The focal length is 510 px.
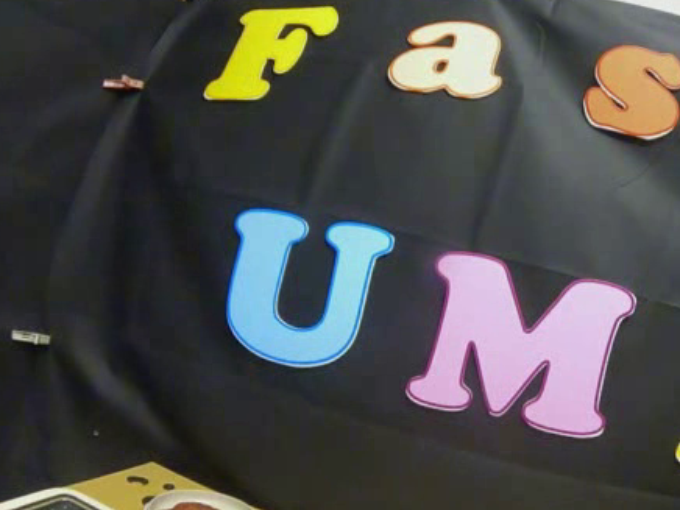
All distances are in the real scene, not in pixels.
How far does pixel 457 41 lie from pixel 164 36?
895 millimetres

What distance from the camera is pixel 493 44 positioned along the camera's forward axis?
96.9cm

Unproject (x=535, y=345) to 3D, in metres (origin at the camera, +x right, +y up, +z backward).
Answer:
(0.319, -0.168, -0.784)

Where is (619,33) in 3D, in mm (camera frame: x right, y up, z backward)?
(535, 573, -878)

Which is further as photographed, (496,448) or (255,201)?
(255,201)

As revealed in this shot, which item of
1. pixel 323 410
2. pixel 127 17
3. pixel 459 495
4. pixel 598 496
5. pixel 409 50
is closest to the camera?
pixel 598 496

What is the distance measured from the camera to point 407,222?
924 millimetres

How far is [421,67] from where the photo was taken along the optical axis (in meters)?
1.011

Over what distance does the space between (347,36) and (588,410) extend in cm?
104.5

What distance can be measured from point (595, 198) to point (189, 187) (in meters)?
0.858

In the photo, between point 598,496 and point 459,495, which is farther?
point 459,495

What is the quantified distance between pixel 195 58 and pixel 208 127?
303 millimetres

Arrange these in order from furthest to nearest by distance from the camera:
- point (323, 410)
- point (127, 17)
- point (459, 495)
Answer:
point (127, 17)
point (323, 410)
point (459, 495)

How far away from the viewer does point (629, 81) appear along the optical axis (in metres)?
0.841

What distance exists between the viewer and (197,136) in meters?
1.183

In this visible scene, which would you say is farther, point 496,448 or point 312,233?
point 312,233

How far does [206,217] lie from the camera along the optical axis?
110.3cm

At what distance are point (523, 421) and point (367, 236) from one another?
47.0 centimetres

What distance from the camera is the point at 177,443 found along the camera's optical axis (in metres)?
1.022

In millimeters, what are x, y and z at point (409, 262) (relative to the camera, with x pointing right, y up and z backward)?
(122, -15, -902)

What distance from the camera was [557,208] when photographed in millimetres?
829

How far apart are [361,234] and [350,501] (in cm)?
56.5

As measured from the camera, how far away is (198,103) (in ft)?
3.990
